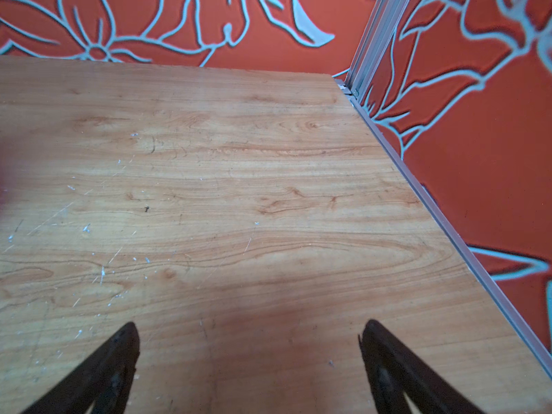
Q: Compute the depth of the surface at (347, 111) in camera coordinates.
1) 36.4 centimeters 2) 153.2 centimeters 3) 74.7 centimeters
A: 1
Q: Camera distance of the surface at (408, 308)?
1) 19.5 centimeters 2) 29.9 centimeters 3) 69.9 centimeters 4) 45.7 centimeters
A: 1
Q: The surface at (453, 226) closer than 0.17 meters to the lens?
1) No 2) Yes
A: 1
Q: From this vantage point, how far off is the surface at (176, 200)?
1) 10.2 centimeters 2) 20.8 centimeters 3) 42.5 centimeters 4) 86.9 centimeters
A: 2
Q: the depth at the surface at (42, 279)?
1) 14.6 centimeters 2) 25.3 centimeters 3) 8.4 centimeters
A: 1
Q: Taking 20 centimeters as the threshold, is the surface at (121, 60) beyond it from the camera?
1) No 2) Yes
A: 2
